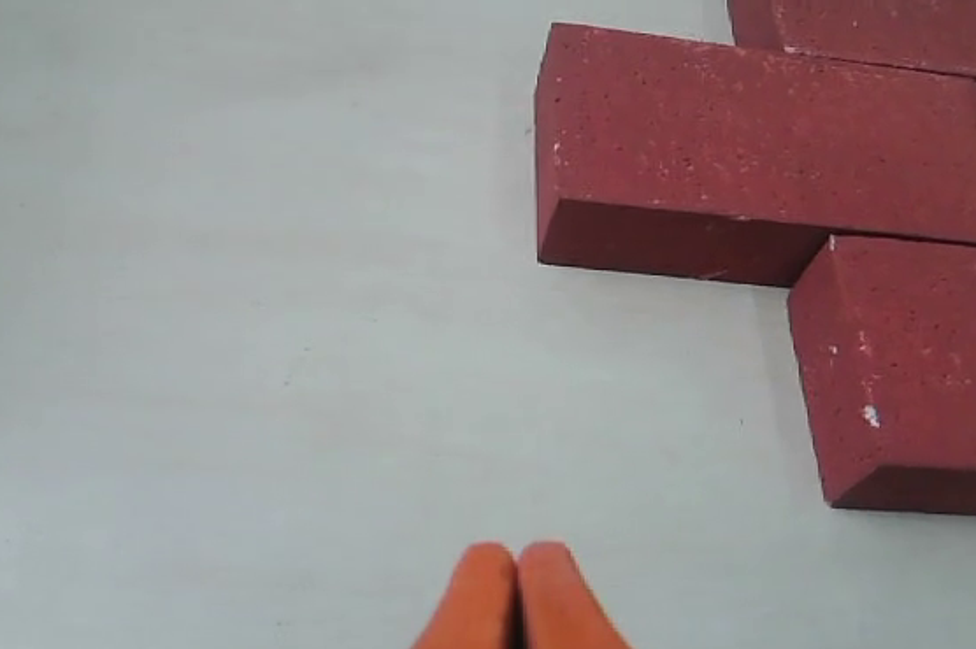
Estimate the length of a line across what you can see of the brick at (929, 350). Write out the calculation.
Real size ≈ 12.4 cm
Edge pixels: (929, 244), (929, 511)
Size in pixels = 511 − 244 = 267 px
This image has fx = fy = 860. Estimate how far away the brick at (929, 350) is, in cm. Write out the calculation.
Depth = focal length × real size ÷ size in pixels = 860 × 12.4 ÷ 267 = 39.9 cm
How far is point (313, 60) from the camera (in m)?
0.475
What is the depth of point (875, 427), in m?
0.357
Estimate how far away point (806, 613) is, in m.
0.362
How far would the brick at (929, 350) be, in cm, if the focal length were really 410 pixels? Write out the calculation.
Depth = focal length × real size ÷ size in pixels = 410 × 12.4 ÷ 267 = 19.0 cm
